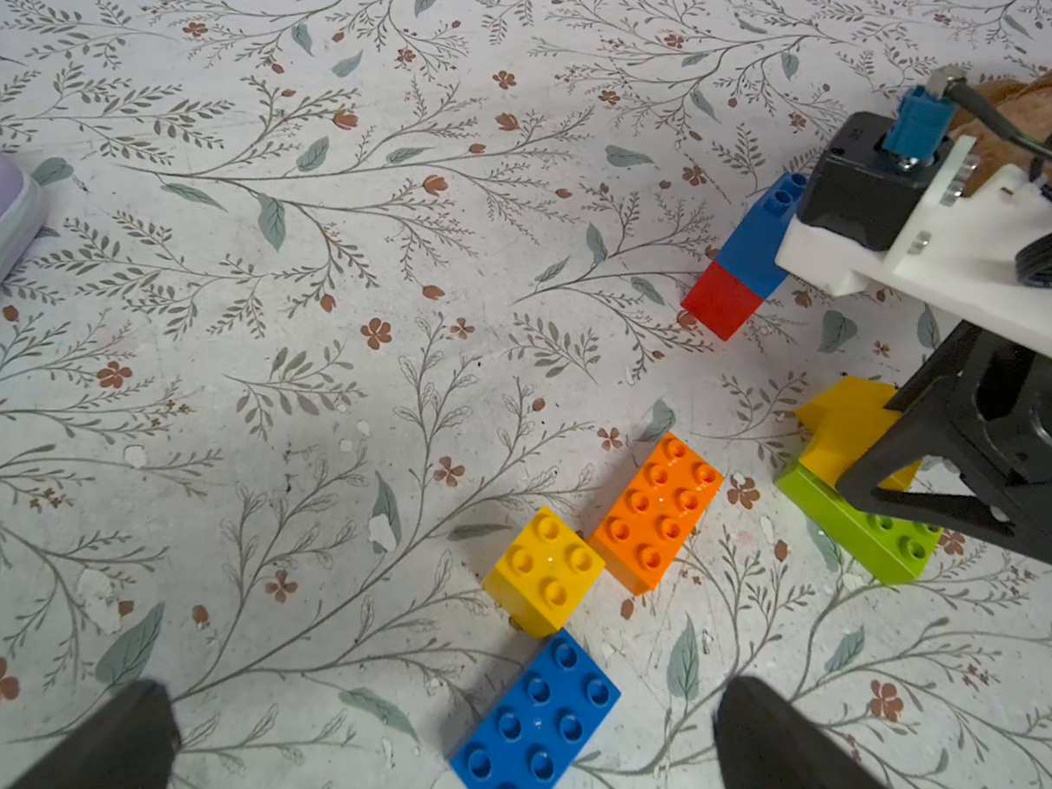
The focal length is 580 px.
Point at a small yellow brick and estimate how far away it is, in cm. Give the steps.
Position in the image: (543, 571)
Edge pixels: (509, 548), (579, 604)
Apparent span = √((579 − 509)² + (604 − 548)²) = 90 px
Physical span ≈ 3.2 cm
Depth = focal length × physical span / apparent span = 580 × 3.2 / 90 = 20.6 cm
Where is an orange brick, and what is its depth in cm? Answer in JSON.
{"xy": [655, 511], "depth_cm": 25.4}
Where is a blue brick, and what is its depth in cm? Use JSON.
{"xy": [533, 733], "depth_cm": 21.4}
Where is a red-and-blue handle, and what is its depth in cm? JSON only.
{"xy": [746, 268], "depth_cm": 28.7}
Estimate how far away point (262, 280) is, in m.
0.31
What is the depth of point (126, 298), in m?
0.30
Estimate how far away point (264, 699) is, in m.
0.23
